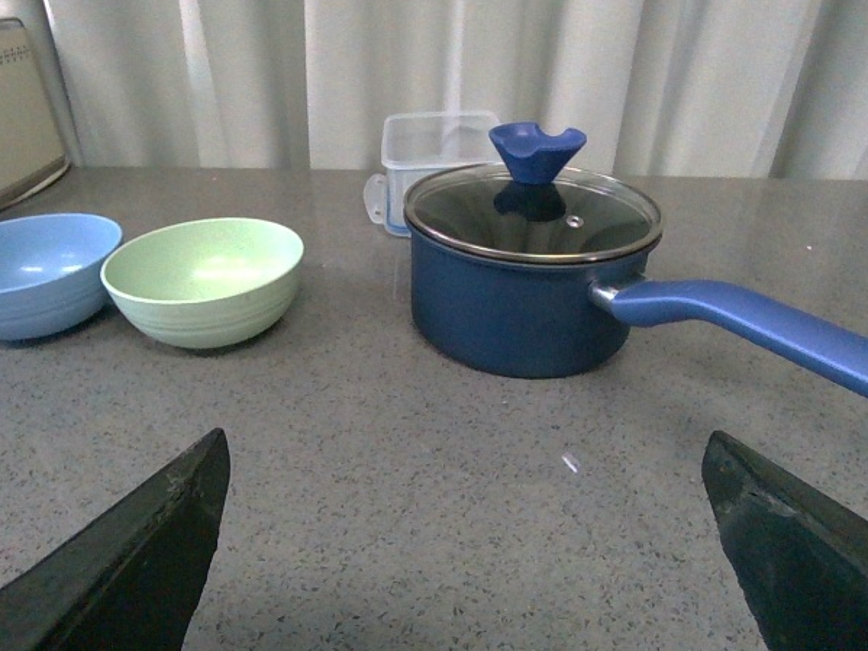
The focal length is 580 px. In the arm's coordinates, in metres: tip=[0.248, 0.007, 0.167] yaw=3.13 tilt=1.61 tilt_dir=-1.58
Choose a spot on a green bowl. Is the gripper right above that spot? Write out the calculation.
Green bowl: pixel (206, 283)
Spot straight below the gripper: below the image
Gap right in the image ≈ -0.170 m
Gap up in the image ≈ 0.330 m
Image right, in the arm's axes = (cos(yaw), sin(yaw)) = (cos(3.13), sin(3.13)) = (-1.000, 0.012)
Image up, in the arm's axes = (-sin(yaw), cos(yaw)) = (-0.012, -1.000)
Move = gap right * image right + gap up * image up = -0.170 * (-1.000, 0.012) + 0.330 * (-0.012, -1.000) = (0.166, -0.332) m
Target = tip + move = (0.248, 0.007) + (0.166, -0.332) = (0.414, -0.325) m
Length of the move = sqrt(0.166^2 + (-0.332)^2) = 0.371 m
Lined up (within 0.02 m)? 0.371 >= 0.02, so no
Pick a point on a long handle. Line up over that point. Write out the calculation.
Long handle: pixel (815, 344)
Spot straight below the gripper: below the image
Gap right in the image ≈ 0.158 m
Gap up in the image ≈ 0.126 m
Image right, in the arm's axes = (cos(yaw), sin(yaw)) = (cos(3.13), sin(3.13)) = (-1.000, 0.012)
Image up, in the arm's axes = (-sin(yaw), cos(yaw)) = (-0.012, -1.000)
Move = gap right * image right + gap up * image up = 0.158 * (-1.000, 0.012) + 0.126 * (-0.012, -1.000) = (-0.160, -0.124) m
Target = tip + move = (0.248, 0.007) + (-0.160, -0.124) = (0.088, -0.117) m
Length of the move = sqrt((-0.160)^2 + (-0.124)^2) = 0.202 m
Lined up already (within 0.02 m)? 0.202 >= 0.02, so no
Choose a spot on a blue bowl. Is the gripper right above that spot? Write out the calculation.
Blue bowl: pixel (9, 300)
Spot straight below the gripper: below the image
Gap right in the image ≈ -0.260 m
Gap up in the image ≈ 0.239 m
Image right, in the arm's axes = (cos(yaw), sin(yaw)) = (cos(3.13), sin(3.13)) = (-1.000, 0.012)
Image up, in the arm's axes = (-sin(yaw), cos(yaw)) = (-0.012, -1.000)
Move = gap right * image right + gap up * image up = -0.260 * (-1.000, 0.012) + 0.239 * (-0.012, -1.000) = (0.257, -0.242) m
Target = tip + move = (0.248, 0.007) + (0.257, -0.242) = (0.505, -0.235) m
Length of the move = sqrt(0.257^2 + (-0.242)^2) = 0.353 m
Lined up (within 0.02 m)? 0.353 >= 0.02, so no
